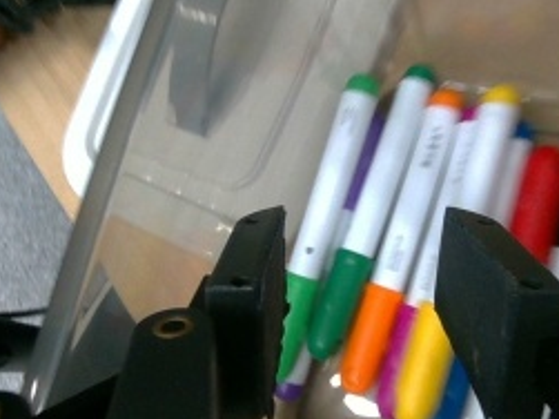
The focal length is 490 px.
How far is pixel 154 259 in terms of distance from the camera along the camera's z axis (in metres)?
0.27

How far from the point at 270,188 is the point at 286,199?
0.42 inches

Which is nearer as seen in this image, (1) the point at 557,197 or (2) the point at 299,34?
(1) the point at 557,197

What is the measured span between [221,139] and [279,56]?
5.2 centimetres

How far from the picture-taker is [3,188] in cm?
126.9

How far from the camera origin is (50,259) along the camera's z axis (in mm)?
1161

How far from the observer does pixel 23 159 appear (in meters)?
1.26

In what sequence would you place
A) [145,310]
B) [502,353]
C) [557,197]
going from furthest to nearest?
[145,310], [557,197], [502,353]

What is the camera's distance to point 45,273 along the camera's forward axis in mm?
1160

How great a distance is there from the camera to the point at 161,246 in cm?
27.1

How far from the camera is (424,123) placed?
0.673 ft

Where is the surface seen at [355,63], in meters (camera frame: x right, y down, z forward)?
(0.037, -0.071, 0.237)

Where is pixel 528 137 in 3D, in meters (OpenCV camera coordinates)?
(0.102, -0.030, 0.191)

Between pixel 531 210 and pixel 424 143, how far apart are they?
0.166ft

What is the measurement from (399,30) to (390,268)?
0.393ft

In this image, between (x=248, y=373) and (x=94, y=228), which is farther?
(x=94, y=228)

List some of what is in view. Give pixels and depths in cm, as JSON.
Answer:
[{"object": "orange marker", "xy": [401, 237], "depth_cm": 19.9}]

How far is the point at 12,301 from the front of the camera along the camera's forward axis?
1.19 m
